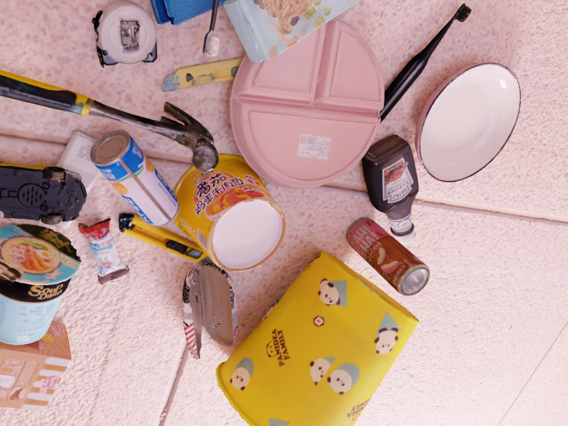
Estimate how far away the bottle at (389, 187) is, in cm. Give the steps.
Opposite edges: (383, 138), (404, 240)
Real size ≈ 16.7 cm
Size in pixels = √((404 − 383)² + (240 − 138)²) = 104 px
Focal length ≈ 540 px
Depth = focal length × real size ÷ size in pixels = 540 × 16.7 ÷ 104 = 86.7 cm
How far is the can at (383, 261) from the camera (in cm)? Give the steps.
Opposite edges: (350, 225), (423, 287)
Real size ≈ 15.0 cm
Size in pixels = √((423 − 350)² + (287 − 225)²) = 96 px
Depth = focal length × real size ÷ size in pixels = 540 × 15.0 ÷ 96 = 84.4 cm
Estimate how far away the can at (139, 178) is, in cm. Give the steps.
Opposite edges: (100, 136), (169, 222)
Real size ≈ 13.4 cm
Size in pixels = √((169 − 100)² + (222 − 136)²) = 110 px
Depth = focal length × real size ÷ size in pixels = 540 × 13.4 ÷ 110 = 65.8 cm
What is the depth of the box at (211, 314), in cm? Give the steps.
Opposite edges: (194, 268), (198, 359)
Real size ≈ 13.7 cm
Size in pixels = √((198 − 194)² + (359 − 268)²) = 91 px
Depth = focal length × real size ÷ size in pixels = 540 × 13.7 ÷ 91 = 81.3 cm
